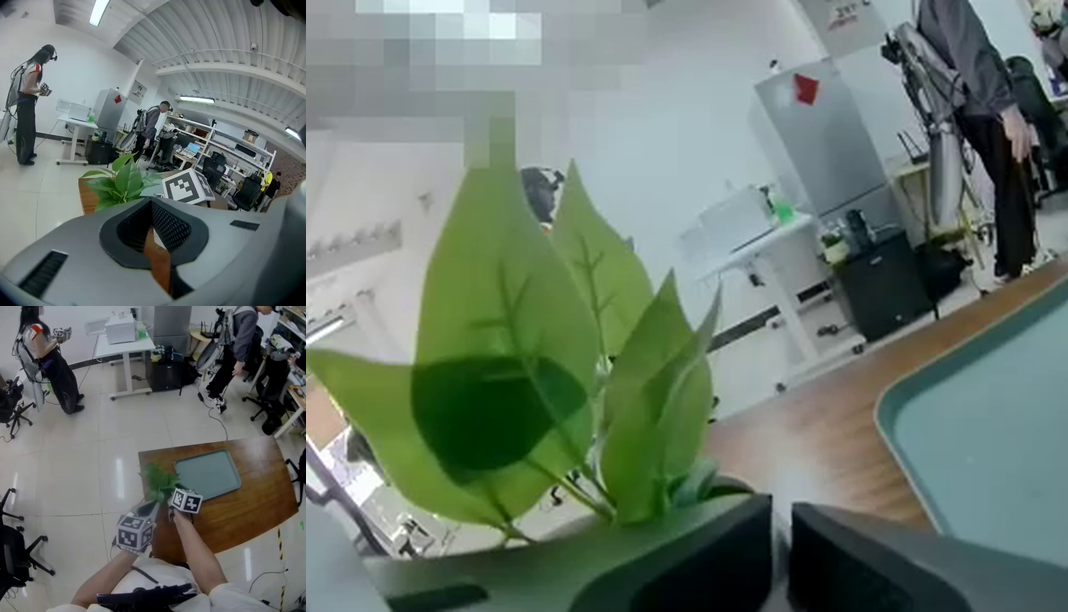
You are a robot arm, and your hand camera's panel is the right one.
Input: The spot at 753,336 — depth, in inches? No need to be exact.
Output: About 105 inches
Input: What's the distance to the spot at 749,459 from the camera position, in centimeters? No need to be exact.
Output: About 28 centimeters
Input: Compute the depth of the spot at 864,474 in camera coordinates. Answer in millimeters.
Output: About 184 millimeters
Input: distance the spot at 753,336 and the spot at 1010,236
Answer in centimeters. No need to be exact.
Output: About 198 centimeters
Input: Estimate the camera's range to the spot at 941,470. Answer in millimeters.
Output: About 139 millimeters
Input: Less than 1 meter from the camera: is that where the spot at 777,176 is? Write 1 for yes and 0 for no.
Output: 0
